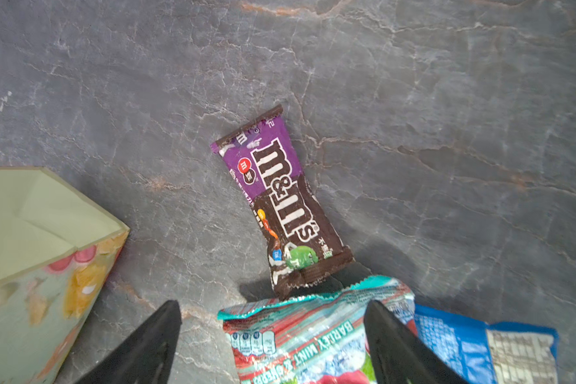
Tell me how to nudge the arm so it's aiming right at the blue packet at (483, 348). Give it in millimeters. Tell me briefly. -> Correction is 111 millimeters right and 32 millimeters down.
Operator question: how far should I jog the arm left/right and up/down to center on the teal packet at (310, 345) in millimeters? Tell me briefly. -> The move is 24 millimeters right and 50 millimeters down.
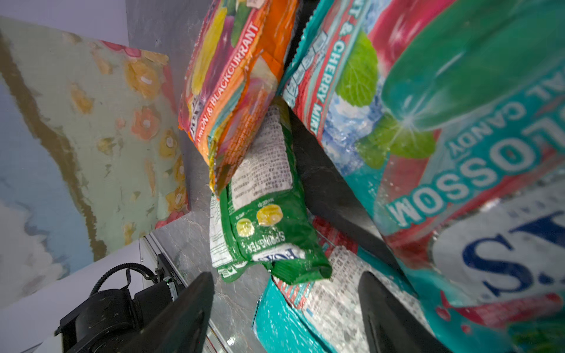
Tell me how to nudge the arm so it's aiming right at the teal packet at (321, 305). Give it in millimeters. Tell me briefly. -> Correction is 21 millimeters right and 29 millimeters down.
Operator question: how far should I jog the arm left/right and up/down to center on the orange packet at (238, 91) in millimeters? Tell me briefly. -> The move is 24 millimeters left and 77 millimeters up.
